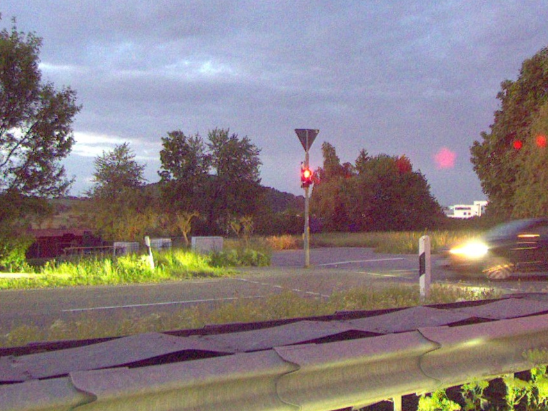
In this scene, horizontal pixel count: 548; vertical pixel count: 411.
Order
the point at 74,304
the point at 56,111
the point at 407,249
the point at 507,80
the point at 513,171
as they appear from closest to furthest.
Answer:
the point at 74,304 → the point at 56,111 → the point at 407,249 → the point at 513,171 → the point at 507,80

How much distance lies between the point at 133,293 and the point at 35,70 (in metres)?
8.97

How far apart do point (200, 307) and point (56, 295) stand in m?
3.57

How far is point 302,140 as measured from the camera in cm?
2075

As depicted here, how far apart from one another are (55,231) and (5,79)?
48.6m

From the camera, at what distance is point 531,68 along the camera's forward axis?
1594 inches

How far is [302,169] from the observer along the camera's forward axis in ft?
69.1

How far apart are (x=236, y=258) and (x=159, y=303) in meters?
9.18

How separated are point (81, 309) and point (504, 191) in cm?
3432

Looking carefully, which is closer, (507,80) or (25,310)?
(25,310)

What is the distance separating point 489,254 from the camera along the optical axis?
1561 cm

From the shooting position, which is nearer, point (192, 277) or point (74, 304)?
point (74, 304)

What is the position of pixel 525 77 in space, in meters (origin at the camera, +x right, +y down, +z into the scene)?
(15.67, -7.70, 40.74)

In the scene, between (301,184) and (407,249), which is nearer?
(301,184)

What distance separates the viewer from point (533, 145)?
118 feet

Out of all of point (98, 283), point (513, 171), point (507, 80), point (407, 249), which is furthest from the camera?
point (507, 80)

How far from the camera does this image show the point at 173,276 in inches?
622

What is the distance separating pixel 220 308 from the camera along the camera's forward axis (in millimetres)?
10233

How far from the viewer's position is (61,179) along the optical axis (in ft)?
60.4

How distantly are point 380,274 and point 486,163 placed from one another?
27.6m

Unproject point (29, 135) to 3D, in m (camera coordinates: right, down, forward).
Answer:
(-6.87, -1.88, 17.23)

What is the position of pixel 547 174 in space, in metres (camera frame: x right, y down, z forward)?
(14.39, -1.61, 34.55)

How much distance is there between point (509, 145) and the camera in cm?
4044
